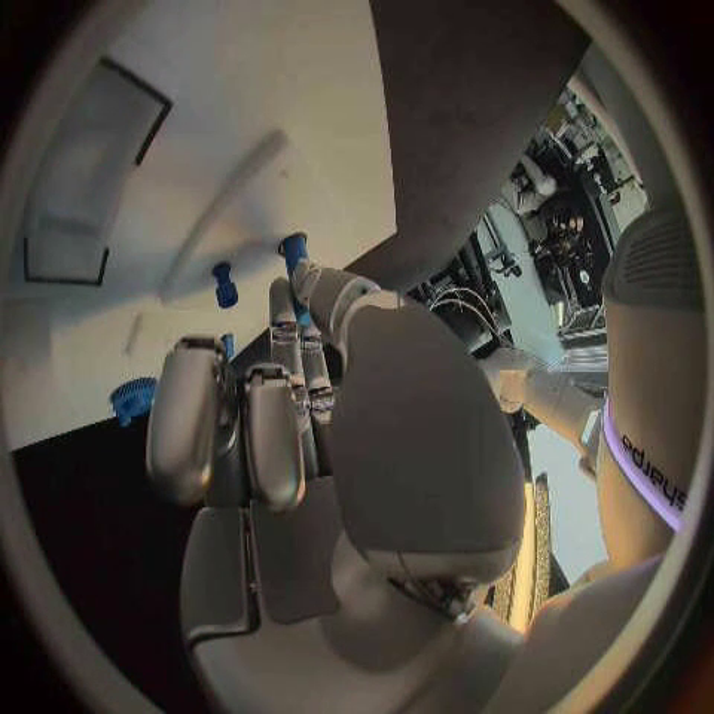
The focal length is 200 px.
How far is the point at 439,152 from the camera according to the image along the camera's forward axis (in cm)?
12.3

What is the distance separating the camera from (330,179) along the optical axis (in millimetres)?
104

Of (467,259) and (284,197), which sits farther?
(467,259)

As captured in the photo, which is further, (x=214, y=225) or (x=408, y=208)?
(x=408, y=208)

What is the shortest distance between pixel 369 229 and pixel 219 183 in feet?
0.47

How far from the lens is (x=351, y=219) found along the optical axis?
0.499ft

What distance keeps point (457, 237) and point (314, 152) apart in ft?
1.20

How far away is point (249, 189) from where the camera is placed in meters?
0.08

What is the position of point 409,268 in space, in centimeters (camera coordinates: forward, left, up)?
(38.6, -11.6, 14.2)

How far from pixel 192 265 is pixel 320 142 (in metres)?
0.09

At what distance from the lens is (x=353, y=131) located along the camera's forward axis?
0.266ft

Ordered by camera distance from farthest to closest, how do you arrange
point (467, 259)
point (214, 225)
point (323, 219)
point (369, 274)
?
point (467, 259) > point (369, 274) > point (323, 219) > point (214, 225)

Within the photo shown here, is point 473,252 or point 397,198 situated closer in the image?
point 397,198

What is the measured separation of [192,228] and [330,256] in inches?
5.04

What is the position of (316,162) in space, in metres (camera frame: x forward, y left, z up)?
(0.088, 0.019, 0.082)

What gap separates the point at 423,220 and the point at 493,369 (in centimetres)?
37.4

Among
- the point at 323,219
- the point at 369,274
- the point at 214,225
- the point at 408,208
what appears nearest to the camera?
the point at 214,225

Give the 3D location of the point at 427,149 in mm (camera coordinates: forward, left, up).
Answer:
(116, -57, 125)

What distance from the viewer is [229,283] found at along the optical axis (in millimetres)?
106

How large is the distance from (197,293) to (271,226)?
6.4 centimetres

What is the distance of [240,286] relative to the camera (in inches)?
5.40

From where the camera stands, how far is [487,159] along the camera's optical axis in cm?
14.6

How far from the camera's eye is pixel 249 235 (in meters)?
0.10
